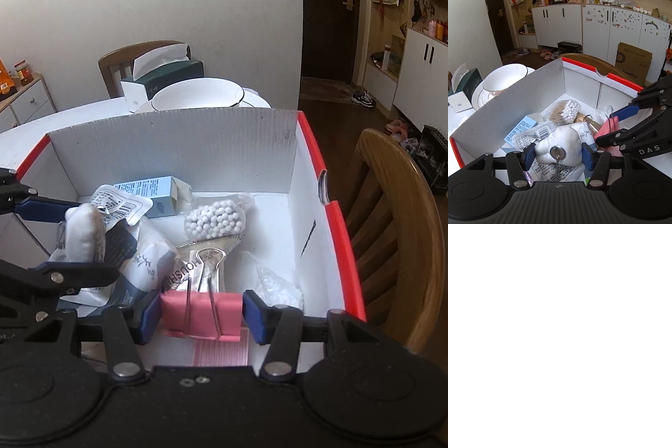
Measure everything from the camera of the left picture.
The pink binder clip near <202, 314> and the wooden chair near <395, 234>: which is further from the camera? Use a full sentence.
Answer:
Of the pink binder clip near <202, 314> and the wooden chair near <395, 234>, the camera is farther from the wooden chair.
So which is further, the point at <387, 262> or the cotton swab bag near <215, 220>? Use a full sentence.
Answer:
Of the point at <387, 262> and the cotton swab bag near <215, 220>, the one with the larger depth is the point at <387, 262>.
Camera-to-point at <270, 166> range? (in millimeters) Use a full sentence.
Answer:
The point at <270, 166> has a depth from the camera of 263 millimetres.
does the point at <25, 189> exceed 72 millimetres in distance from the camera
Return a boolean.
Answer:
True
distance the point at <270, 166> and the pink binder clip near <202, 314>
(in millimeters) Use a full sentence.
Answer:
The estimated distance from the pink binder clip near <202, 314> to the point at <270, 166> is 181 millimetres.
